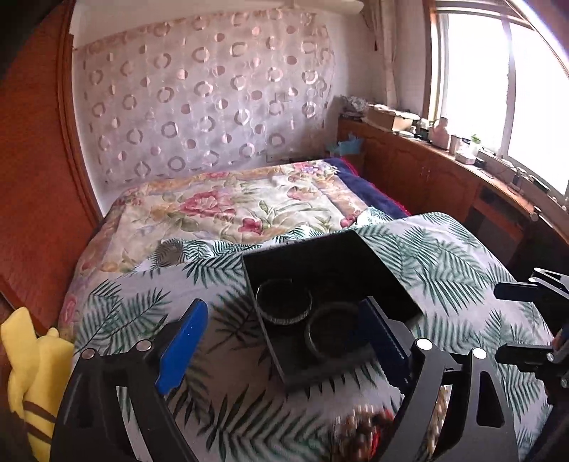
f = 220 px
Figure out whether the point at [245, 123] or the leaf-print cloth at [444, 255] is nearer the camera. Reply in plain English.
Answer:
It looks like the leaf-print cloth at [444, 255] is nearer.
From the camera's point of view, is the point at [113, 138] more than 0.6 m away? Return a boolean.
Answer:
True
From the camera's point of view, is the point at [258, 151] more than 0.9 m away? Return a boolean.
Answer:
True
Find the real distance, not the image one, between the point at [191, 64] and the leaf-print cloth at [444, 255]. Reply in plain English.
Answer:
Around 2.01 m, point to point.
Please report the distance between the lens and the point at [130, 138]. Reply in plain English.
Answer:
1.39 m from the camera.
